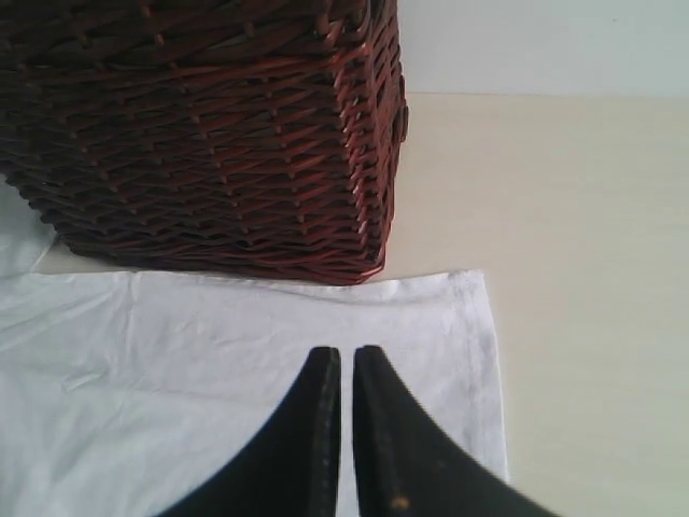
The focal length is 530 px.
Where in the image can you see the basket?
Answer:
column 205, row 130
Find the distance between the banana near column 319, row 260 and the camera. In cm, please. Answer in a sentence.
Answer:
This image doesn't seem to have a banana in it.
